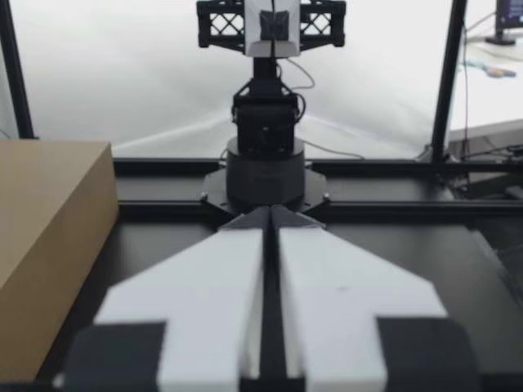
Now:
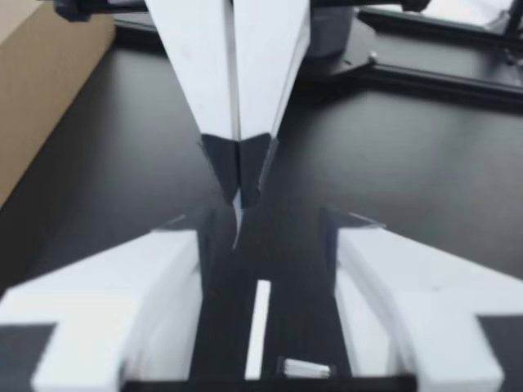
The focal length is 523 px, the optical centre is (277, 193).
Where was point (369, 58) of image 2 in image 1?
[324, 198]
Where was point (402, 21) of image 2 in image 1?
[347, 165]
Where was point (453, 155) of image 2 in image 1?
[403, 263]
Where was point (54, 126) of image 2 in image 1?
[78, 290]
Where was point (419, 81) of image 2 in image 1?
[368, 210]
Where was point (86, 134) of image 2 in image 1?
[104, 292]
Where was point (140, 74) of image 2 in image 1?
[142, 240]
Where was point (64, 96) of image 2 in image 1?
[85, 265]
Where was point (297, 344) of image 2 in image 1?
out of view
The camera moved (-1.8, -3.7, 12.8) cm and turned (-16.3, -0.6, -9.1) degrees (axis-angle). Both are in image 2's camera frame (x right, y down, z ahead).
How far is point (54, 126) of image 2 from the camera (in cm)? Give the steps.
In image 1: (78, 290)
Lens distortion: small
With the camera's turn undone = (78, 290) rotated by (16.3, 0.6, 9.1) degrees = (84, 108)
Parallax in x = 84 - 54 = 30 px
Pixels from centre = 84 - 277 = -193 px
Depth = (focal length * move right - pixels from centre * move ahead) / parallax = (523 * (-1.8) - (-193) * 12.8) / 30 = (-941.4 - (-2470.4)) / 30 = 1529 / 30 = 51.0 cm
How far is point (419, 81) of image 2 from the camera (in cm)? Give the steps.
In image 1: (368, 210)
Lens distortion: small
With the camera's turn undone = (368, 210) rotated by (16.3, 0.6, 9.1) degrees = (384, 74)
Parallax in x = 384 - 419 = -35 px
Pixels from centre = 384 - 277 = 107 px
Depth = (focal length * move right - pixels from centre * move ahead) / parallax = (523 * (-1.8) - 107 * 12.8) / (-35) = (-941.4 - 1369.6) / (-35) = -2311 / (-35) = 66.0 cm
